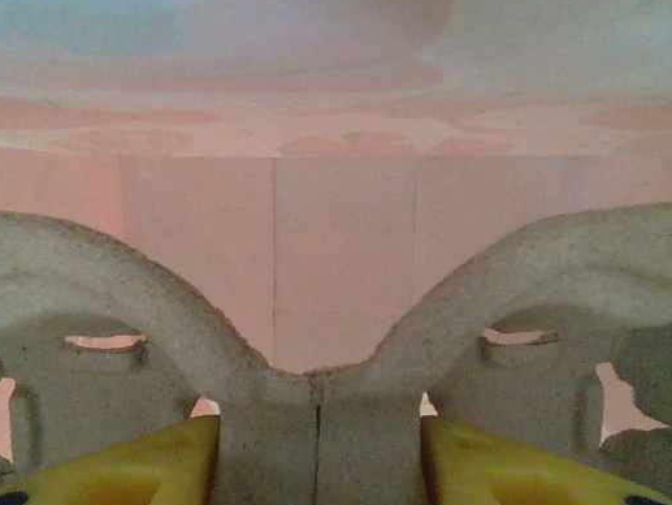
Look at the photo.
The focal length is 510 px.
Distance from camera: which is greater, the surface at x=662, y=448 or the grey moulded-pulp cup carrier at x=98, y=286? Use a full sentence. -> Looking at the surface at x=662, y=448 and the grey moulded-pulp cup carrier at x=98, y=286, the one further back is the surface at x=662, y=448.
